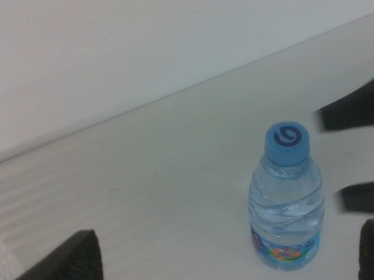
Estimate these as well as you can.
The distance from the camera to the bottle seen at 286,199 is 33 cm.
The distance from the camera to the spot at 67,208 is 51 cm.
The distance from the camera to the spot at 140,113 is 60 cm.
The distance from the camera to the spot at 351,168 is 47 cm.
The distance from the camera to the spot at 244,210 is 46 cm.
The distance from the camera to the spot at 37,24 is 47 cm.
